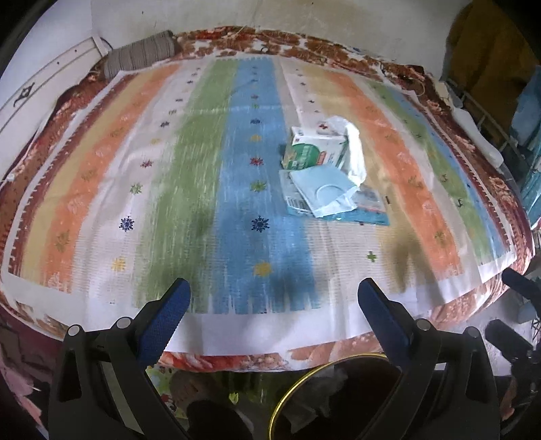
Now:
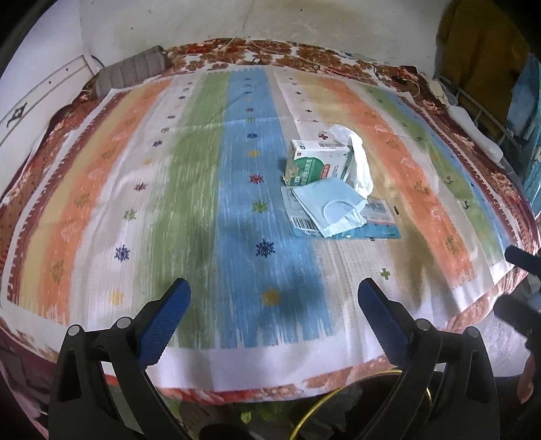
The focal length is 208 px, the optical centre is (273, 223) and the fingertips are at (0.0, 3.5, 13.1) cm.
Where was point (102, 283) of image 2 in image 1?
[106, 251]
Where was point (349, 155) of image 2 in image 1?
[345, 144]
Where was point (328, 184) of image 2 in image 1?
[323, 170]
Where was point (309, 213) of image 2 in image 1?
[303, 195]
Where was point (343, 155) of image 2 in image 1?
[339, 144]
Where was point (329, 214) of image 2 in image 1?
[321, 197]
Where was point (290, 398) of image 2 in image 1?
[275, 369]
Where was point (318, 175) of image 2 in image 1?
[314, 161]
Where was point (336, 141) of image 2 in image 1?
[333, 130]
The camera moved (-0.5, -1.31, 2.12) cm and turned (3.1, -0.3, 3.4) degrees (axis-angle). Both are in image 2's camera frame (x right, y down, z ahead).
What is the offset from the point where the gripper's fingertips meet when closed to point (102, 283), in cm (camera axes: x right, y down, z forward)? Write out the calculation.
Match in image 1: (106, 251)
Lens distortion: too large to triangulate
Depth ≈ 18.8 cm
Right of the camera ≈ -21.6 cm
Down from the camera ≈ 7.5 cm
From the fingertips = (right, down, depth) − fingertips = (-21.6, 7.5, 18.8) − (0.0, 3.5, 13.1) = (-21.6, 4.0, 5.7) cm
Is that point where the fingertips would close? no
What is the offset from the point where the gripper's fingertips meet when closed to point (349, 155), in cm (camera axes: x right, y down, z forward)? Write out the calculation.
Match in image 1: (345, 144)
Lens distortion: too large to triangulate
Depth ≈ 27.4 cm
Right of the camera ≈ 10.9 cm
Down from the camera ≈ -9.8 cm
From the fingertips = (right, down, depth) − fingertips = (10.9, -9.8, 27.4) − (0.0, 3.5, 13.1) = (10.9, -13.3, 14.3) cm
Is that point where the fingertips would close? no
